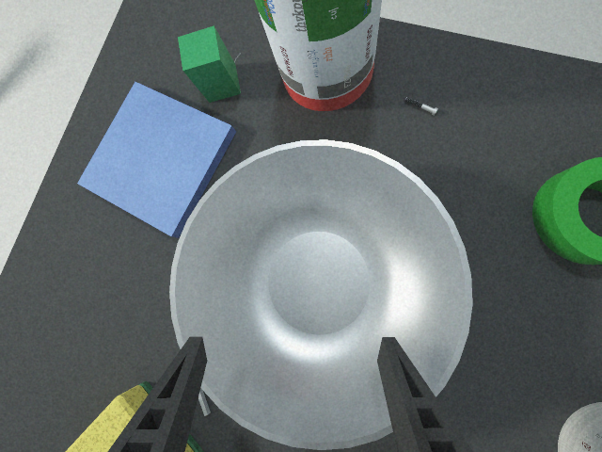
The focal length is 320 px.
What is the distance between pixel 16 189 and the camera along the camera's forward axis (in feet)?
3.77

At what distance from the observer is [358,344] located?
0.18 metres

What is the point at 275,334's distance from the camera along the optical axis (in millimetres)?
192

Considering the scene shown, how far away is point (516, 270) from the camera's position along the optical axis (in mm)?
182

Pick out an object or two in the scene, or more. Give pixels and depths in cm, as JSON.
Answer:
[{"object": "bowl", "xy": [319, 290], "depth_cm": 19.3}, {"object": "bolt", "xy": [422, 105], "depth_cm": 20.0}, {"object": "tile", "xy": [157, 158], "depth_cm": 21.7}, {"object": "block", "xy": [209, 64], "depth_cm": 19.0}]

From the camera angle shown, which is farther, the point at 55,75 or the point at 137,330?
the point at 55,75

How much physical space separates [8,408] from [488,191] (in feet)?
1.13

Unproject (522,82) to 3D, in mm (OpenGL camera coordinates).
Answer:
(137, 89, -196)

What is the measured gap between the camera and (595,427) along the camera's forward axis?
152 millimetres

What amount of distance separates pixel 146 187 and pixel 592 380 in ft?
0.93

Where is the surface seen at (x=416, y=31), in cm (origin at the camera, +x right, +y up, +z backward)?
(7.7, 12.9, -21.1)

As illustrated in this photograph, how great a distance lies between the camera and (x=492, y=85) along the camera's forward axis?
199 mm

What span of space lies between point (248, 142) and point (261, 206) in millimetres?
53

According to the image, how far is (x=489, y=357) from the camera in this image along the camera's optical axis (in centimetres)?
17.8

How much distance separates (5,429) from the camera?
215mm

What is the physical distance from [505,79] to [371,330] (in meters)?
0.17

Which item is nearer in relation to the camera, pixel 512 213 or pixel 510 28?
pixel 512 213

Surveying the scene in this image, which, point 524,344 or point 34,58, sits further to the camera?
point 34,58
